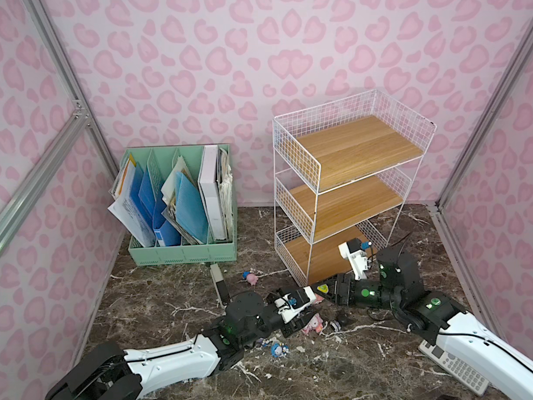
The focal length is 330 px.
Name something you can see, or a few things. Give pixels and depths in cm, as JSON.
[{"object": "blue Doraemon figurine", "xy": [277, 350], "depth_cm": 86.0}, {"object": "mint green file organizer", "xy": [191, 253], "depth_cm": 103.1}, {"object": "papers and folders", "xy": [186, 210], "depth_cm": 95.7}, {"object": "beige black stapler", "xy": [219, 281], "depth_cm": 97.6}]
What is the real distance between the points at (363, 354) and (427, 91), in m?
0.771
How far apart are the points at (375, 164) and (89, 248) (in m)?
0.873
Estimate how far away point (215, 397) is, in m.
0.812
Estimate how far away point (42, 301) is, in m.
0.820
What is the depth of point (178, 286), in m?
1.019
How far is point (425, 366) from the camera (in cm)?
85.7
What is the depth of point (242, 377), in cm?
84.4
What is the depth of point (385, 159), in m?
0.751
